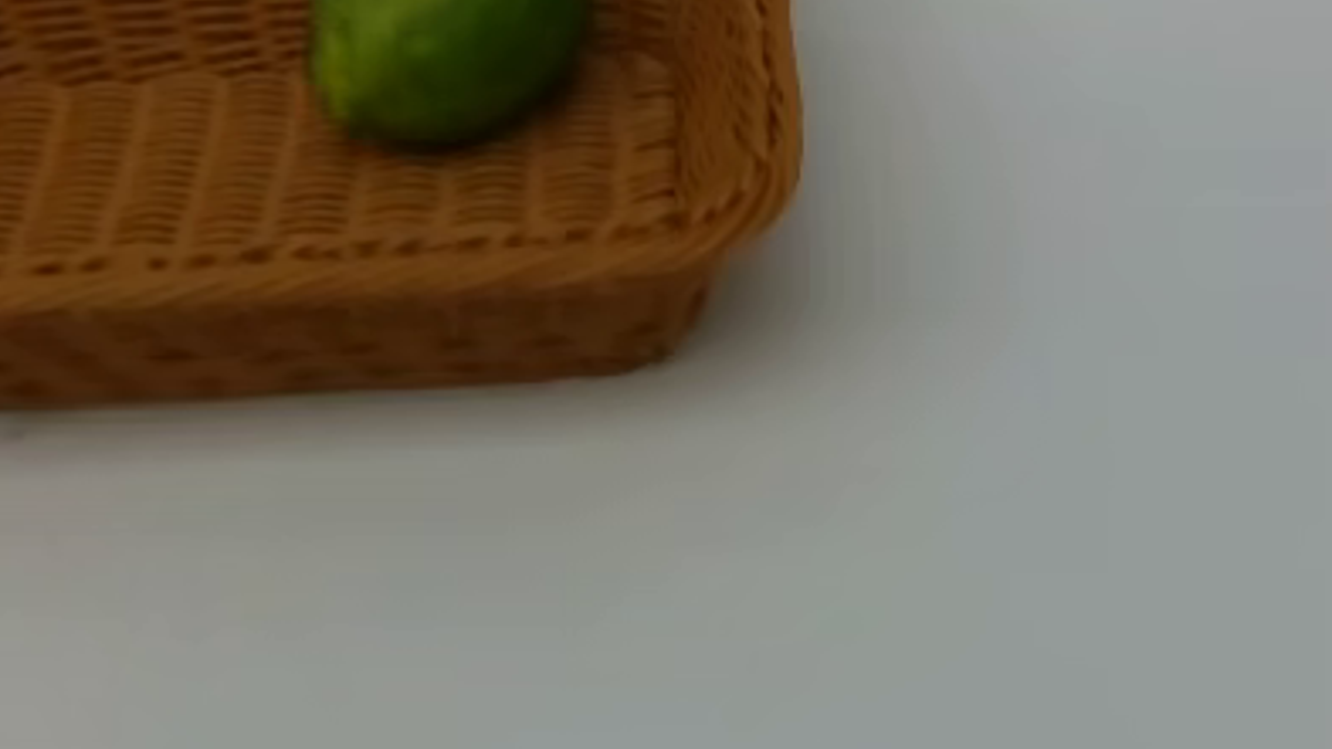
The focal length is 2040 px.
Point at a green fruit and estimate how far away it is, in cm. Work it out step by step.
Location: (452, 8)
Endpoints: (316, 11), (588, 11)
Span in the image = 588 − 316 = 272 px
Real span ≈ 7.8 cm
Depth = focal length × real span / span in the image = 2040 × 7.8 / 272 = 58.5 cm
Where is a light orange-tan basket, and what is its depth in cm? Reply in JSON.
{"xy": [1, 147], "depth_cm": 63.1}
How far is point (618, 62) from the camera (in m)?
0.635
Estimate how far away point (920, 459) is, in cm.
51.6
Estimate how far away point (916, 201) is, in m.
0.586
